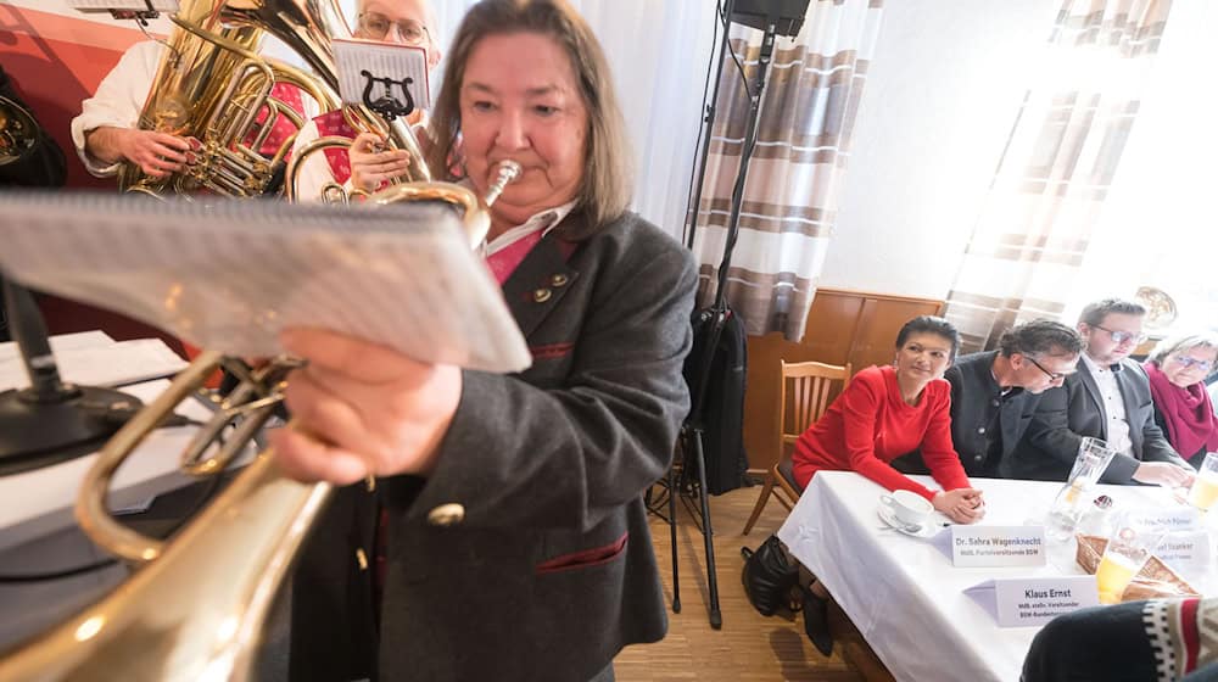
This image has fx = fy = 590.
For this image, determine the depth of the name plate at (1034, 598). (in centimeters) Just the number.
Answer:
108.1
What's the distance to the drinking glass at (1078, 487) from the camera position? (in centimeters) Just the number.
Answer:
141.9
Estimate how far from the lens the glass of orange juice at (1126, 553) is. (in centimeters) Just the number.
Answer:
116.7
For this image, determine the depth of pixel (224, 15). (in centimeters) Just the number.
Answer:
111.2
